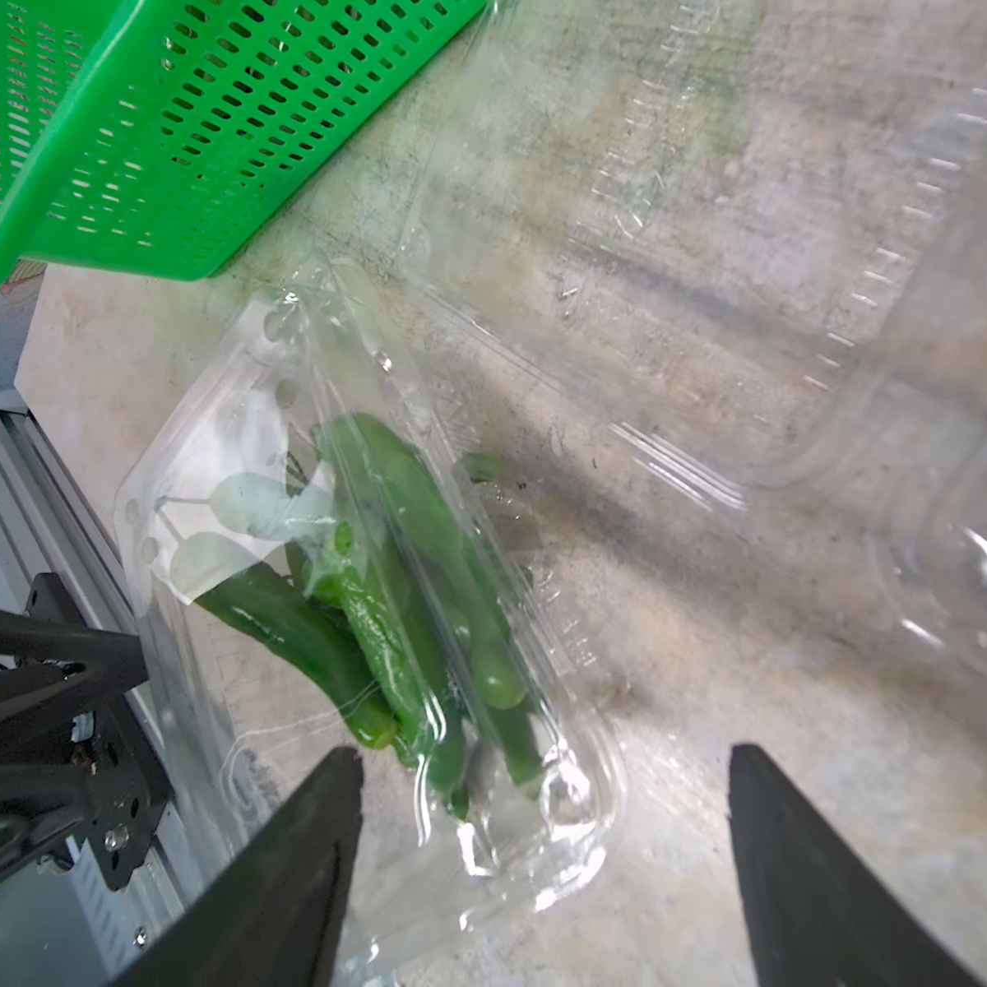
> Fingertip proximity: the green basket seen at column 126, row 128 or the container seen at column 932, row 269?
The container.
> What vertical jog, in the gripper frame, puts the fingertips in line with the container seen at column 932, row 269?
Up by 68 mm.
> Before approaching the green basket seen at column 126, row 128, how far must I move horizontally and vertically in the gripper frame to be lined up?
Left by 156 mm / up by 103 mm.
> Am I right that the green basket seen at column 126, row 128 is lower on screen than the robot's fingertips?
No.
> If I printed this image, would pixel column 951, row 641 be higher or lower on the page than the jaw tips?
Higher.
